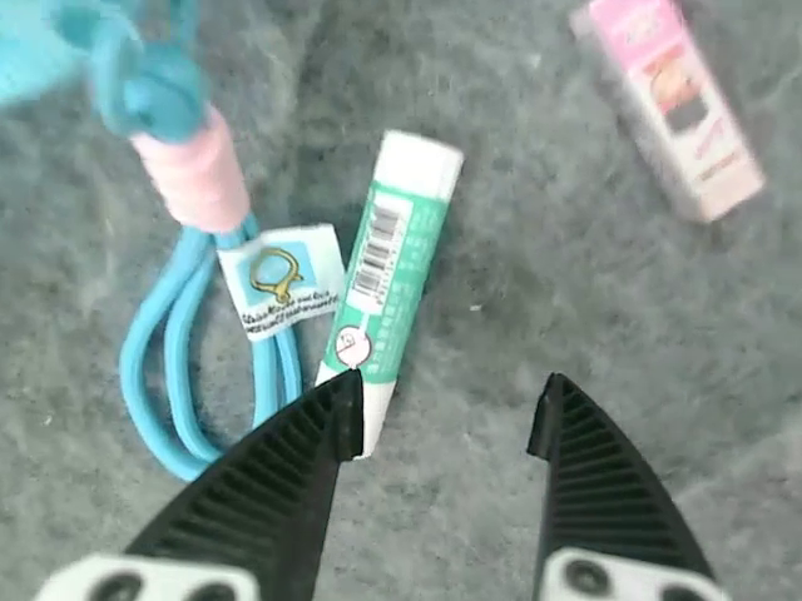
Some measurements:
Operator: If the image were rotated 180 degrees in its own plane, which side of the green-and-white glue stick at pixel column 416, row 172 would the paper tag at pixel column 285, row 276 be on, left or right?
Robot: Right
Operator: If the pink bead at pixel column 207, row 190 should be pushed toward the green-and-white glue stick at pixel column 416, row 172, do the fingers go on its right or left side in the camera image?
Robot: Left
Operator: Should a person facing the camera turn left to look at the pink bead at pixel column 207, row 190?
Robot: No
